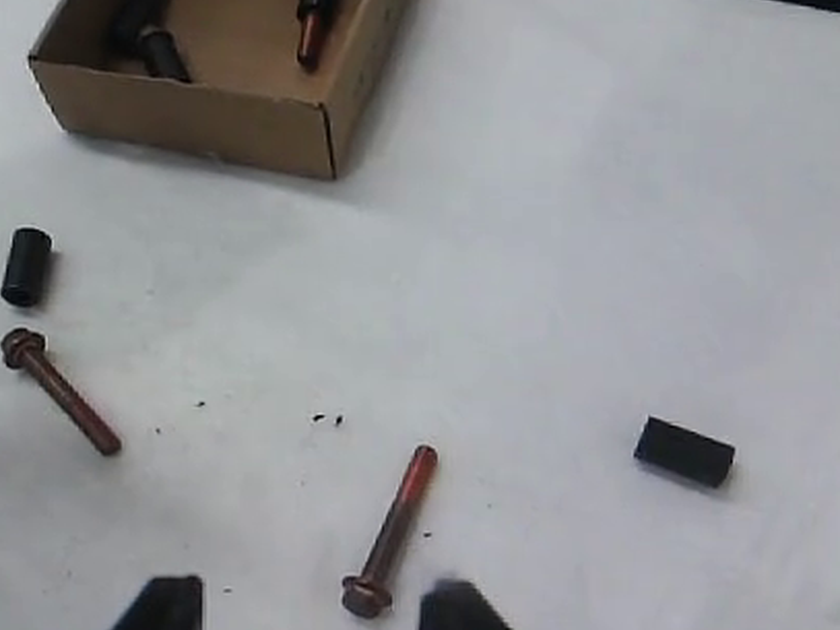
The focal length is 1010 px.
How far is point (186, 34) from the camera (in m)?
0.543
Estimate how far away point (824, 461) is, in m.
0.400
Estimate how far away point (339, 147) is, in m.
0.476
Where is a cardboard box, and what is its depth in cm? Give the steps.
Pixel: (199, 118)
Edges: (56, 6), (386, 59)
Apparent span = sqrt((386 - 56)**2 + (59 - 6)**2) = 334 px
Actual span ~ 16.4 cm
Distance from the camera = focal length * actual span / apparent span = 1010 * 16.4 / 334 = 49.6 cm
